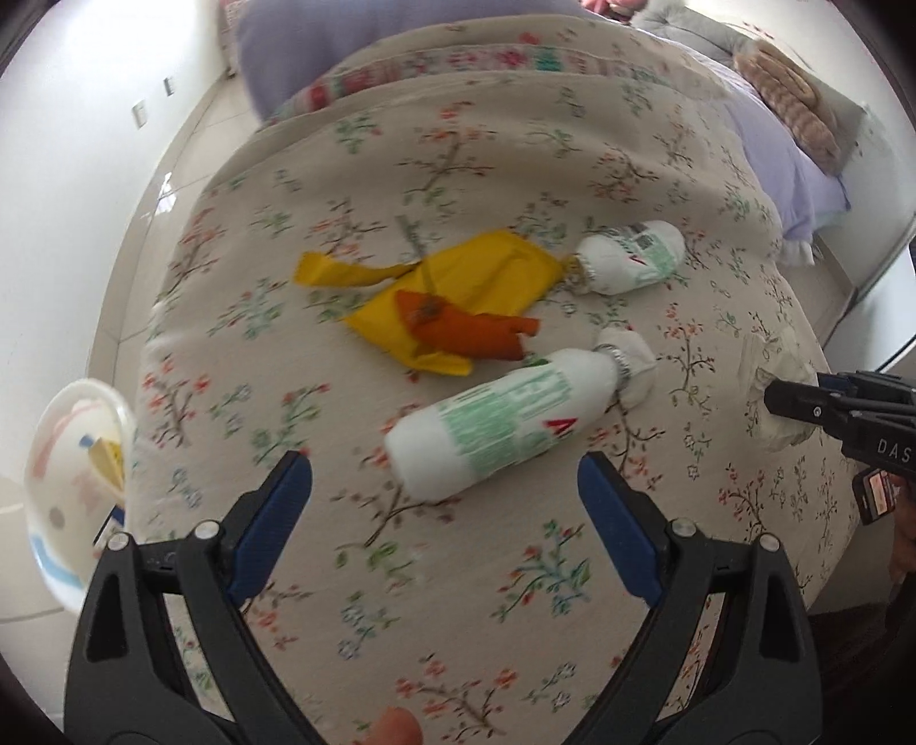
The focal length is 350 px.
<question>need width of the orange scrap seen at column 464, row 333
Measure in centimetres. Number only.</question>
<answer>2.1</answer>
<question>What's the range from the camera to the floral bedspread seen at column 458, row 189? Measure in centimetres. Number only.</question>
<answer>21.5</answer>
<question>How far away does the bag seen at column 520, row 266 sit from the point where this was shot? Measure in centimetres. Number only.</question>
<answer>20.4</answer>
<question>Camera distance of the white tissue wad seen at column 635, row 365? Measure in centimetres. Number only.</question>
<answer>16.6</answer>
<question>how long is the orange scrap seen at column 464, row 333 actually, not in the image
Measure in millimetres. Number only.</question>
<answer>60</answer>
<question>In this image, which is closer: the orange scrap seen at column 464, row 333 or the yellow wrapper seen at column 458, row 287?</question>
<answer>orange scrap</answer>
